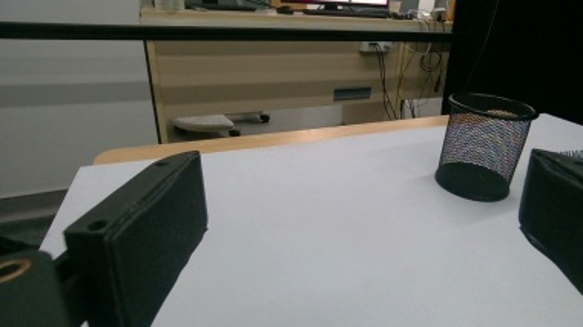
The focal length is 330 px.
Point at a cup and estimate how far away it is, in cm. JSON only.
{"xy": [488, 125], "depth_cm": 32.6}
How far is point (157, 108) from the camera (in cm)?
133.6
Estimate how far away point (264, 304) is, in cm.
22.1
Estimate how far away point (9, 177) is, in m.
1.21
